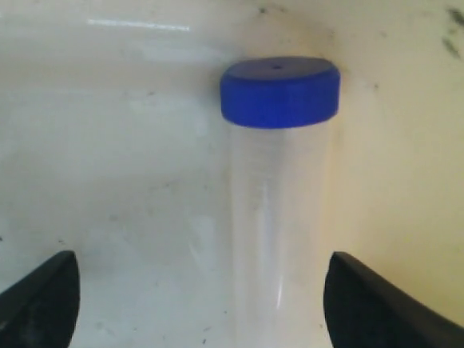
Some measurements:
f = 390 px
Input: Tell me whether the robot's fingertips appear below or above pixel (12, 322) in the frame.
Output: above
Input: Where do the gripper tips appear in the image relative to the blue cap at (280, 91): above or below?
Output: below
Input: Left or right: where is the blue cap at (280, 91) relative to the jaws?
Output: right
